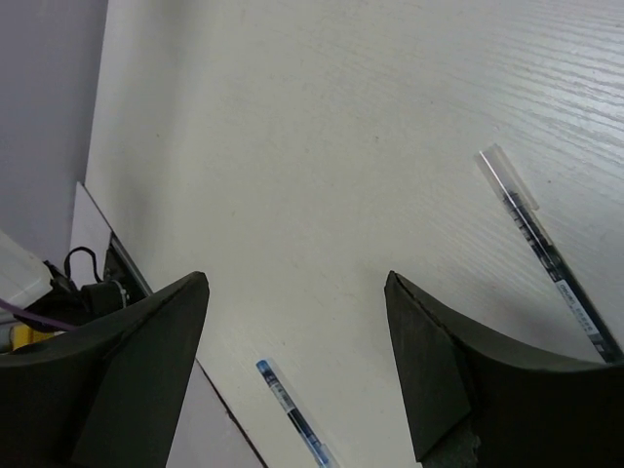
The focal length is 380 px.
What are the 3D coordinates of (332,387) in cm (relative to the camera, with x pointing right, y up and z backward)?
(1.8, -12.6, -32.5)

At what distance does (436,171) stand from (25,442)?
240 millimetres

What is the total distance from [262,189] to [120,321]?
284 millimetres

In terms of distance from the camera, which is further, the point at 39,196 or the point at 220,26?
the point at 39,196

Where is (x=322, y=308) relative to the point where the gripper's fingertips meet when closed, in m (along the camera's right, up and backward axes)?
(0.015, -0.042, -0.178)

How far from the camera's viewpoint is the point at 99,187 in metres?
0.680

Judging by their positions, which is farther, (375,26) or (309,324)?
(309,324)

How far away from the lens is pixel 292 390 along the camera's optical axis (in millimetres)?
360

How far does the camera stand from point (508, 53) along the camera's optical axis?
216 millimetres

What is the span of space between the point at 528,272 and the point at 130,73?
59.0 centimetres

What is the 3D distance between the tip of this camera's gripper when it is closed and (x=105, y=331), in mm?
75

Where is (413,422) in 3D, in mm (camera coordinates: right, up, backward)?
(30, -54, -113)

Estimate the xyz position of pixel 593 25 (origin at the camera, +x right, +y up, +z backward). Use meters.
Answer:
(0.140, 0.107, -0.189)

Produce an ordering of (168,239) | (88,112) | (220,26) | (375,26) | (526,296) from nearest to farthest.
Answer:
(526,296)
(375,26)
(220,26)
(168,239)
(88,112)

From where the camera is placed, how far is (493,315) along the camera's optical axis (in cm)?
23.1

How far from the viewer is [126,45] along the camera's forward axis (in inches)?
22.26

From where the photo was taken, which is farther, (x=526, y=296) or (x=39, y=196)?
(x=39, y=196)

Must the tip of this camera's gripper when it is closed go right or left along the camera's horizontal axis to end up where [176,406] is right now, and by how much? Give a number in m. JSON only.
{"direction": "left", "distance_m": 0.037}

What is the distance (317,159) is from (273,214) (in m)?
0.073

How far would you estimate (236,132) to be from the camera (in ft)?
1.293

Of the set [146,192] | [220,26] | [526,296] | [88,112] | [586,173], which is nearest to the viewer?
[586,173]

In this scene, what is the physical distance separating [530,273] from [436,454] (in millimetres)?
157

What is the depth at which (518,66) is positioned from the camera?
0.212 m

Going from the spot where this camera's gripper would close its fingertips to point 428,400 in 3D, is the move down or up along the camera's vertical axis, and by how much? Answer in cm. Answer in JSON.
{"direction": "down", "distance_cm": 2.5}

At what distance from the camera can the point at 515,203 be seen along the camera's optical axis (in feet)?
0.713

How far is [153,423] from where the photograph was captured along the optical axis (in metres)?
0.102

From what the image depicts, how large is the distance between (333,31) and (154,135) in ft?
1.057
